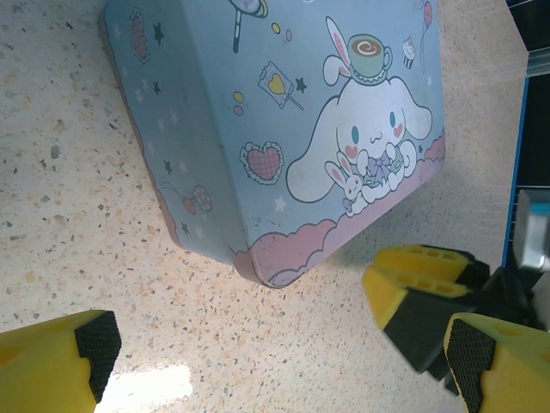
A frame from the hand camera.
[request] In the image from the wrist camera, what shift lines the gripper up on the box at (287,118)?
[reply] 0.002 m to the right and 0.045 m up.
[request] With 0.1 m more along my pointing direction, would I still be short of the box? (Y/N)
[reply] N.
